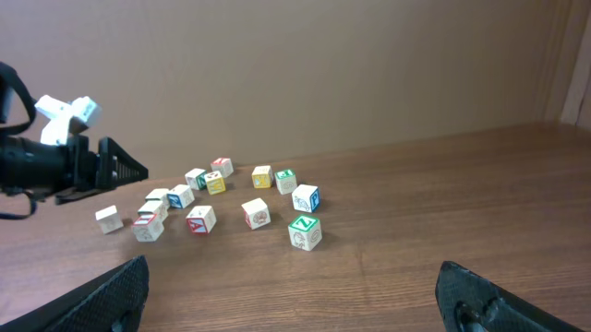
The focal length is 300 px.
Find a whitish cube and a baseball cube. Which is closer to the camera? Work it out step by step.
Whitish cube: at (201, 219), depth ≈ 43.1 cm
Baseball cube: at (305, 229), depth ≈ 36.8 cm
Comparison: 36.8 < 43.1
Closer to the camera: baseball cube
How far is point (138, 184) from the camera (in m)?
0.638
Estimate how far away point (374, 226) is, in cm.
39.8
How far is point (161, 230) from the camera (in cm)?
45.8
